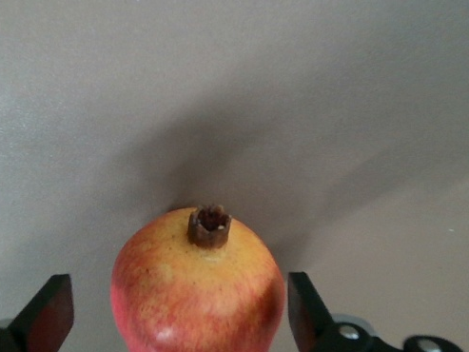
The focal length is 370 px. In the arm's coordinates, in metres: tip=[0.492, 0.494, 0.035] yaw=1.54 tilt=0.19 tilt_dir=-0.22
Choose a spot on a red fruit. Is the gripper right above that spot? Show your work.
Red fruit: pixel (199, 291)
Spot straight below the gripper: (180, 280)
Error right in the image ≈ 0.010 m
Error up in the image ≈ 0.014 m, ignoring height (the point only appears below the landing spot because of the viewpoint)
Image right, in the arm's axes = (cos(yaw), sin(yaw)) = (cos(1.54), sin(1.54)) = (0.031, 1.000)
Image up, in the arm's axes = (-sin(yaw), cos(yaw)) = (-1.000, 0.031)
Move = error right · image right + error up · image up = 0.010 · (0.031, 1.000) + 0.014 · (-1.000, 0.031) = (-0.014, 0.010) m
New position = tip + move = (0.492, 0.494) + (-0.014, 0.010) = (0.478, 0.504) m
Distance to move = √((-0.014)² + 0.010²) = 0.017 m
Lined up (within 0.02 m)? 0.017 < 0.02, so yes
